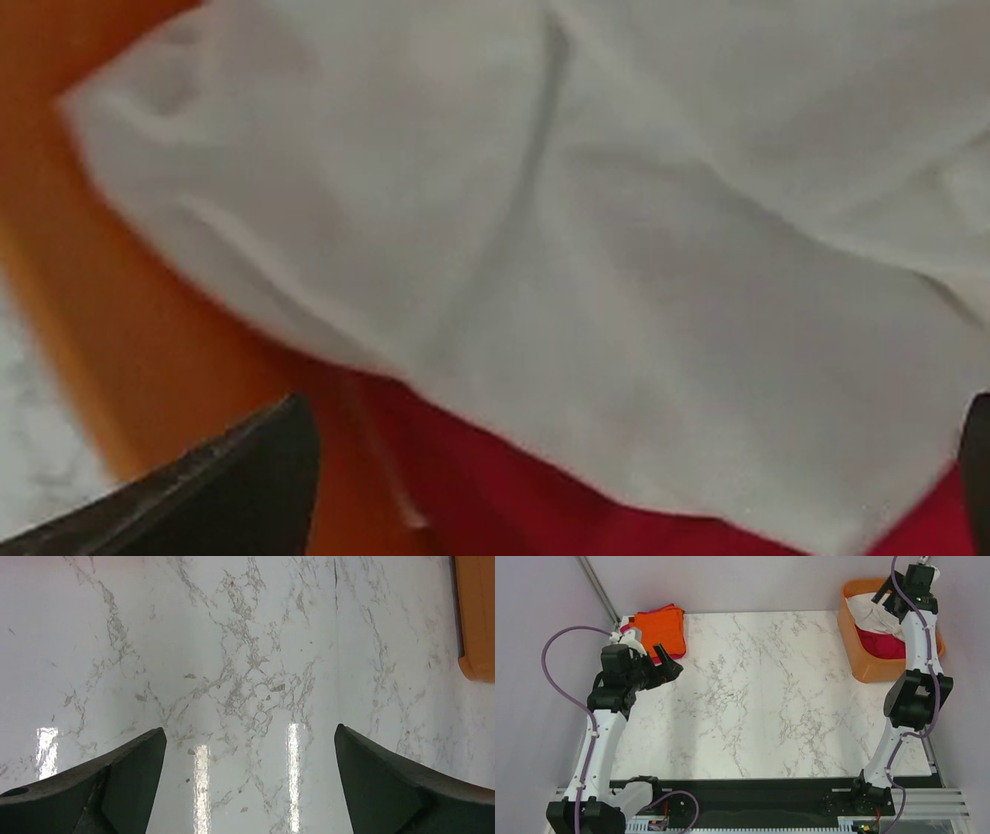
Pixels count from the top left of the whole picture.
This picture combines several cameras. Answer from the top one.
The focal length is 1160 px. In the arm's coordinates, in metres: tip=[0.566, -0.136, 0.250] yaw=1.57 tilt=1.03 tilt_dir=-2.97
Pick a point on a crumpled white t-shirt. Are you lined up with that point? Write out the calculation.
Crumpled white t-shirt: at (772, 122)
Going straight down, the gripper lands at: (769, 435)
Offset right in the picture ≈ 0.002 m
Offset up in the picture ≈ 0.069 m
Picture right, in the arm's axes = (cos(yaw), sin(yaw)) = (cos(1.57), sin(1.57)) = (0.001, 1.000)
Picture up, in the arm's axes = (-sin(yaw), cos(yaw)) = (-1.000, 0.001)
Move = offset right × picture right + offset up × picture up = 0.002 × (0.001, 1.000) + 0.069 × (-1.000, 0.001) = (-0.069, 0.002) m
Goal = tip + move = (0.566, -0.136) + (-0.069, 0.002) = (0.497, -0.134) m
Length of the move = √((-0.069)² + 0.002²) = 0.069 m
Lined up (within 0.02 m)? 0.069 ≥ 0.02, so no
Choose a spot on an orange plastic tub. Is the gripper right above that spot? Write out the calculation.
Orange plastic tub: at (146, 302)
Going straight down, the gripper lands at: (769, 435)
Offset right in the picture ≈ -0.137 m
Offset up in the picture ≈ 0.031 m
Picture right, in the arm's axes = (cos(yaw), sin(yaw)) = (cos(1.57), sin(1.57)) = (0.001, 1.000)
Picture up, in the arm's axes = (-sin(yaw), cos(yaw)) = (-1.000, 0.001)
Move = offset right × picture right + offset up × picture up = -0.137 × (0.001, 1.000) + 0.031 × (-1.000, 0.001) = (-0.031, -0.137) m
Goal = tip + move = (0.566, -0.136) + (-0.031, -0.137) = (0.535, -0.273) m
Length of the move = √((-0.031)² + (-0.137)²) = 0.140 m
Lined up (within 0.02 m)? 0.140 ≥ 0.02, so no
